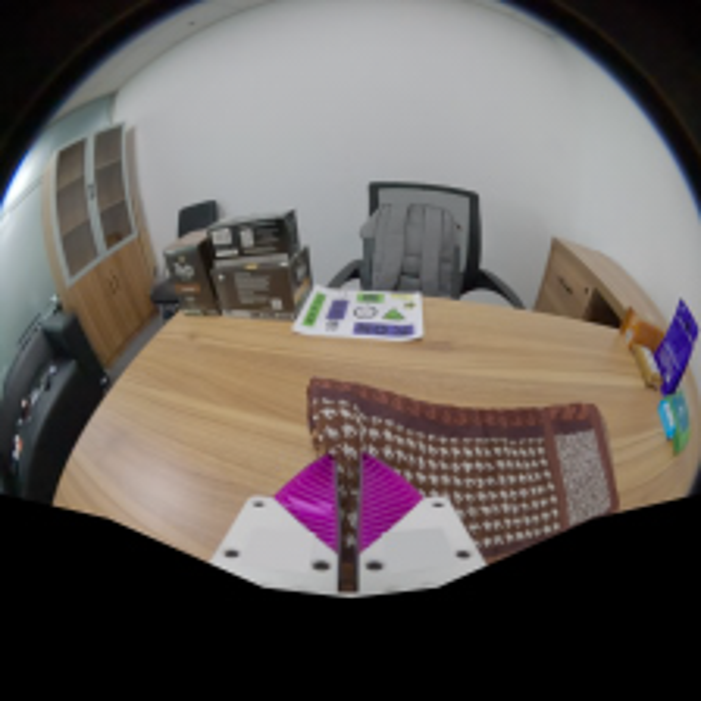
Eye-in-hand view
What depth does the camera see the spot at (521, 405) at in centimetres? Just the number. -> 28.3
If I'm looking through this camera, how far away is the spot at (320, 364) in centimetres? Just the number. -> 35.4
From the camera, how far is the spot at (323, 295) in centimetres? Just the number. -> 48.6
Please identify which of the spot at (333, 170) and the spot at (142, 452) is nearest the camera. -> spot at (142, 452)
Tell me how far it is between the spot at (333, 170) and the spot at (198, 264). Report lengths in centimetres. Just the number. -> 119.8
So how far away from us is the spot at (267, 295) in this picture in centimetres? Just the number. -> 40.8
